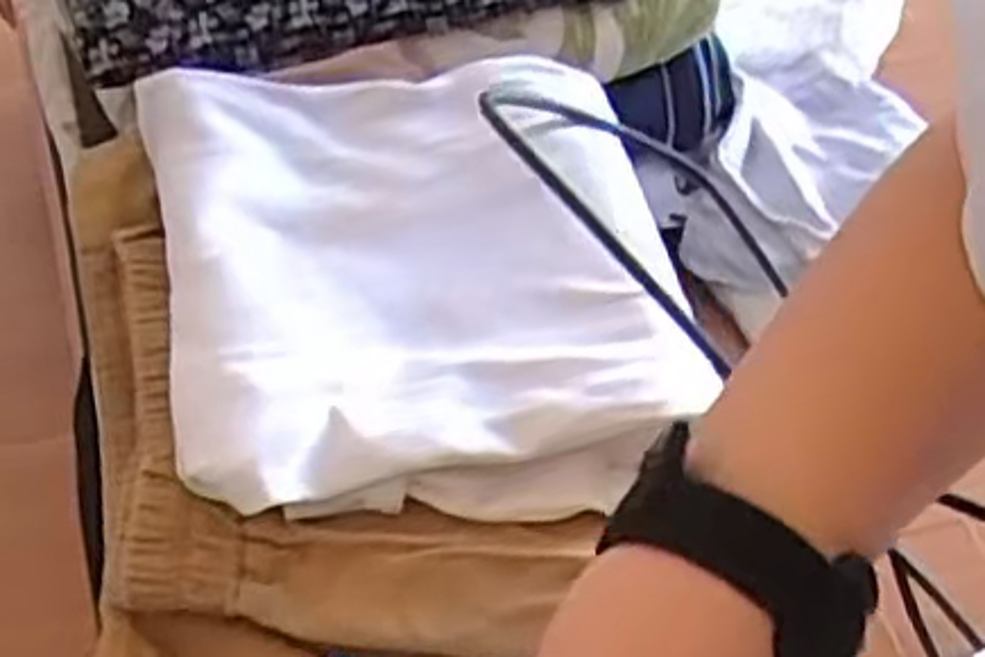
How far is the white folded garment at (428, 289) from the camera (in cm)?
48.8
